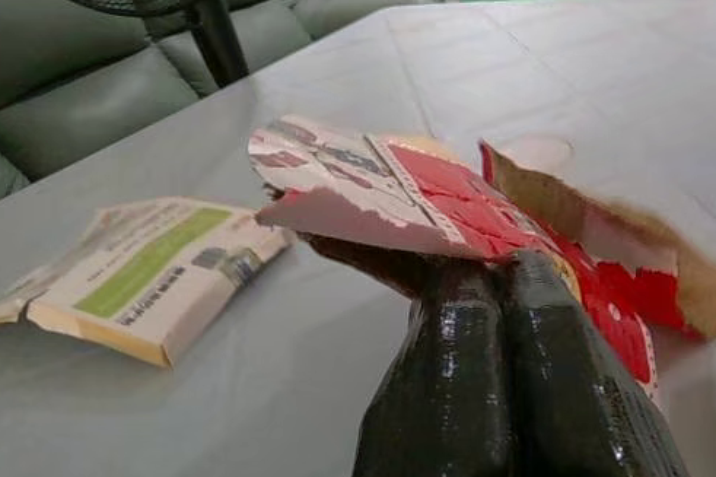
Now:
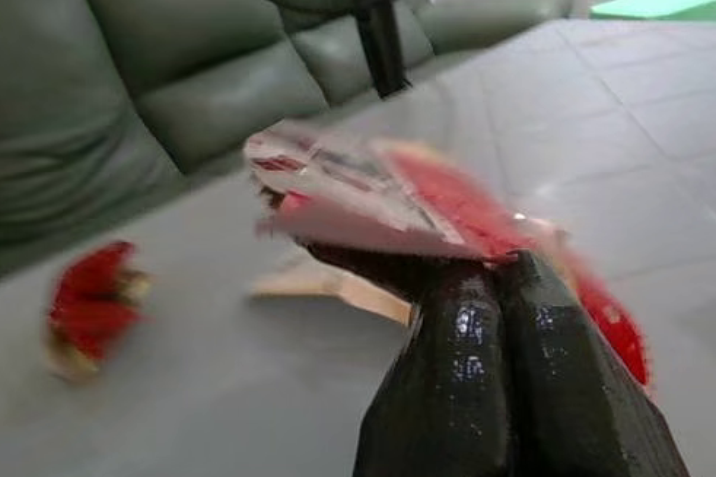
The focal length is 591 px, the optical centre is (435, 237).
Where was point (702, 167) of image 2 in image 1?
[464, 144]
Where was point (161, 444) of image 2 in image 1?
out of view
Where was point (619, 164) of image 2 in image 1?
hidden
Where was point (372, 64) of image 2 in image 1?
[211, 66]
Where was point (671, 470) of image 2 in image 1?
on the gripper
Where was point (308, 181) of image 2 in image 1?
moved
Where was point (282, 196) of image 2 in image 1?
on the gripper
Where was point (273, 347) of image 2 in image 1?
out of view
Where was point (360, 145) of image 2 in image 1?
moved
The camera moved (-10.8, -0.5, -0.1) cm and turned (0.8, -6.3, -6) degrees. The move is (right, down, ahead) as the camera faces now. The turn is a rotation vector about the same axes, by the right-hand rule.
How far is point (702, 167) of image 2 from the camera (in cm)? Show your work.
Match in image 1: (464, 144)
Lens distortion: small
Corrected for the turn = (464, 144) rotated by (-0.8, 6.3, 6) degrees = (539, 158)
Disparity in x = 539 - 702 = -163 px
Pixels from centre = 539 - 435 = 104 px
Depth = (focal length × move right - pixels from centre × move ahead) / disparity = (591 × (-10.8) - 104 × (-0.1)) / (-163) = (-6382.8 - (-10.4)) / (-163) = -6372.4 / (-163) = 39.1 cm
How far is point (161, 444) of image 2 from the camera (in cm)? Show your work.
Match in image 1: out of view, so can't triangulate
Estimated depth ≈ 24.7 cm
